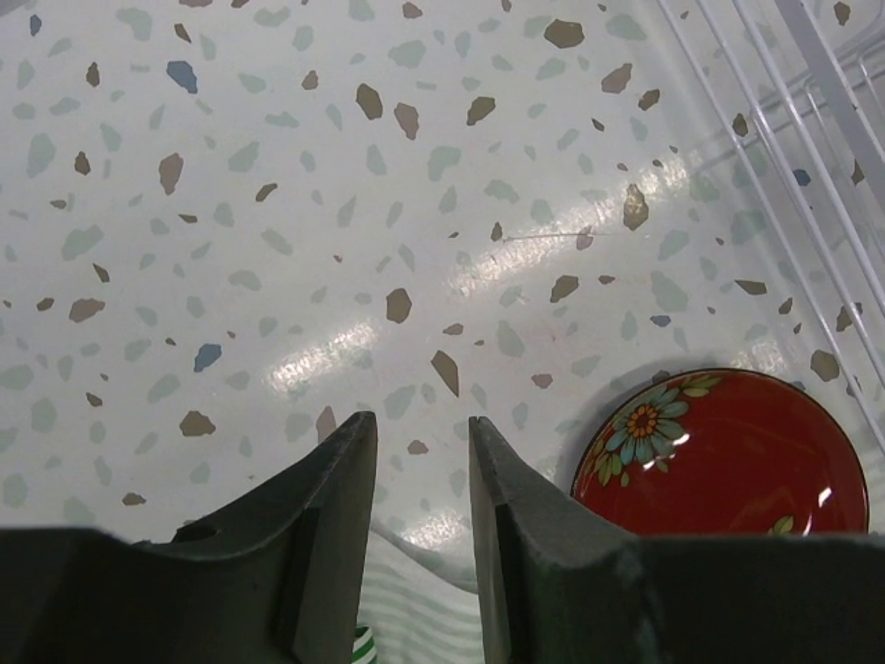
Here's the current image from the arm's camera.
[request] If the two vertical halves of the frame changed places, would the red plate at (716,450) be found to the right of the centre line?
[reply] No.
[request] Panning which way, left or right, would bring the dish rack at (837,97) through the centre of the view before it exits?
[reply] Right.
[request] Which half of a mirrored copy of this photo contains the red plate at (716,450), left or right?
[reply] Left.
